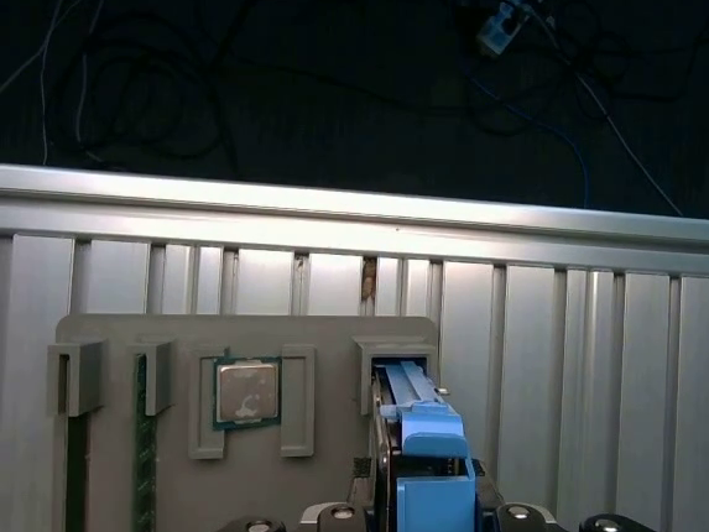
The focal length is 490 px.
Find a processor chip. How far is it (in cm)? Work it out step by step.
Pixel: (245, 382)
Edges: (214, 393), (279, 393)
Size in pixels = 279 - 214 = 65 px
Actual size ≈ 3.3 cm
Distance = focal length × actual size / size in pixels = 490 × 3.3 / 65 = 24.9 cm
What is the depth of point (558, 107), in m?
1.205
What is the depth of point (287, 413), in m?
0.267
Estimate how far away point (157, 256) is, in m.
0.277
